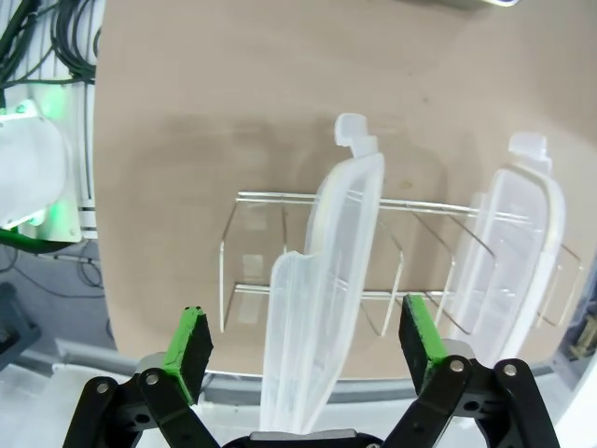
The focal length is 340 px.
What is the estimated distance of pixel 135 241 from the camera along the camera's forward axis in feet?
0.971

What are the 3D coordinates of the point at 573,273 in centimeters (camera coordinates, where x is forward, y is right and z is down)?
(34.1, 36.0, 5.6)

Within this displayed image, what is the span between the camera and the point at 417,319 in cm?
11.4

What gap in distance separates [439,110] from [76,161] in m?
0.450

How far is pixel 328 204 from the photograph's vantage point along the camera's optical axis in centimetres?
14.1

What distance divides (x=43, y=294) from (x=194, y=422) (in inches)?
65.57

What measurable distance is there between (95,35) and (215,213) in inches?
12.36

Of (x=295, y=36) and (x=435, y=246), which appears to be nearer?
(x=295, y=36)

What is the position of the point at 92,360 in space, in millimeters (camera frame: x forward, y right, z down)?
(1367, -1013, 635)

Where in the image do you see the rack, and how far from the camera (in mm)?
(280,198), 289 mm

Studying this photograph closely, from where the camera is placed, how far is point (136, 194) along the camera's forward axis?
0.282 m

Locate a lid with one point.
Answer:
(329, 271)

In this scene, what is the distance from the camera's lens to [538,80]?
26.2 cm

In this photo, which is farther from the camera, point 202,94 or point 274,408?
point 202,94

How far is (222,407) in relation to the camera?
1.396 metres

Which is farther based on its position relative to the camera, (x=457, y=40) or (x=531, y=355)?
(x=531, y=355)

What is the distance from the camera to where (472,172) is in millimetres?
292

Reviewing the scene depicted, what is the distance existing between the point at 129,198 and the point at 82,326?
1409 millimetres

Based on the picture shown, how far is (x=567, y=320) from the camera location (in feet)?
1.202
